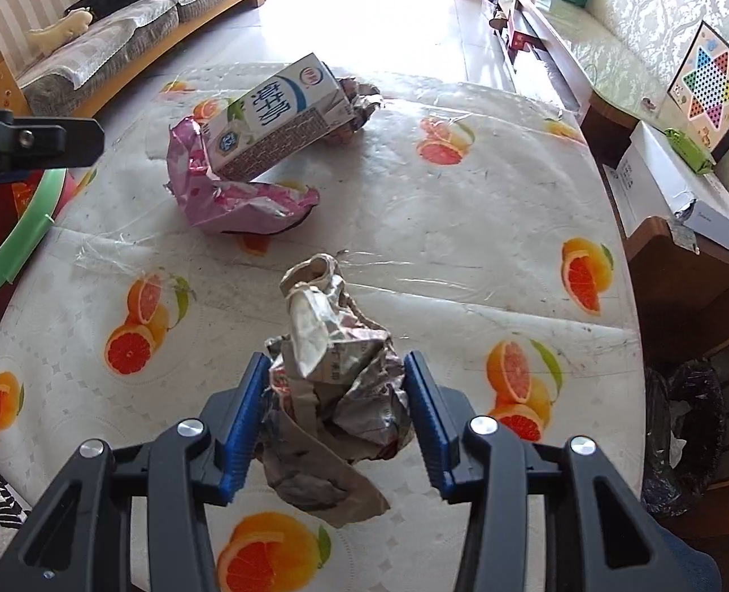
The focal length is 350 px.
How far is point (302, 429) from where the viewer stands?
97mm

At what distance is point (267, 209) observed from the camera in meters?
0.195

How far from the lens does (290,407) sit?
98mm

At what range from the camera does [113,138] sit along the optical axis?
953mm

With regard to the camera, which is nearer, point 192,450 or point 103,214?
point 192,450

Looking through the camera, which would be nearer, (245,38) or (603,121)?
(603,121)

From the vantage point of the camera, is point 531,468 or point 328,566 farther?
point 328,566

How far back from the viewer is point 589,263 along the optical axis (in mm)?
237

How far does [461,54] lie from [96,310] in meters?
1.732

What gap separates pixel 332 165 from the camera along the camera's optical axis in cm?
27.1

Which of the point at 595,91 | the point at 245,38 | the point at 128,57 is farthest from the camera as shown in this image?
the point at 245,38

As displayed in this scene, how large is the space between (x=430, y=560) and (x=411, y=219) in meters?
0.223

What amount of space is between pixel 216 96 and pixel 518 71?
119.3cm

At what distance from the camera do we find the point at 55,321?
0.630 feet

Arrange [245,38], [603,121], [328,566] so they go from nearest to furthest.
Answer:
[328,566] < [603,121] < [245,38]

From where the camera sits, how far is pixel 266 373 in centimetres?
10.4

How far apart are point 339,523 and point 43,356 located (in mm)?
248

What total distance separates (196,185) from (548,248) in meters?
0.260

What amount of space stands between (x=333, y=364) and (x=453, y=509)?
0.131 meters

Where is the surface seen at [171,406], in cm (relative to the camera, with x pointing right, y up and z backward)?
(-11.3, -6.8, -17.7)

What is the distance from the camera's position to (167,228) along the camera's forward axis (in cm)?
23.7

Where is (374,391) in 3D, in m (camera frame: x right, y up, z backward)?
(0.003, -0.028, -0.098)

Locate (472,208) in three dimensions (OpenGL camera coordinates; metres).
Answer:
(0.085, 0.067, -0.255)
